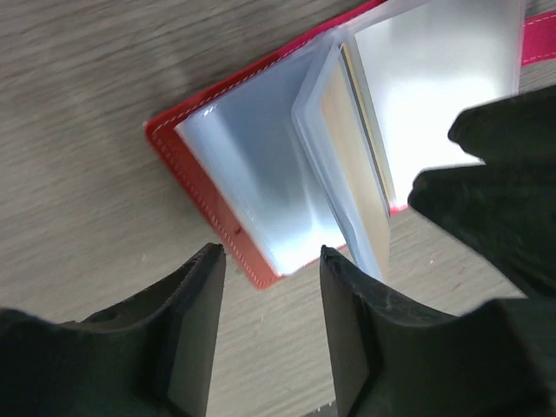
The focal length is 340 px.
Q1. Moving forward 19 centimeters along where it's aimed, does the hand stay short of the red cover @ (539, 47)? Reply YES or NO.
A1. NO

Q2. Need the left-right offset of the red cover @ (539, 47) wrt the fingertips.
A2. Right by 12.7 centimeters

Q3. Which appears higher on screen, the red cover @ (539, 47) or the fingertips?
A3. The red cover @ (539, 47)

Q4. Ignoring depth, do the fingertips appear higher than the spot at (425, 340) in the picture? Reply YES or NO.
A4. YES

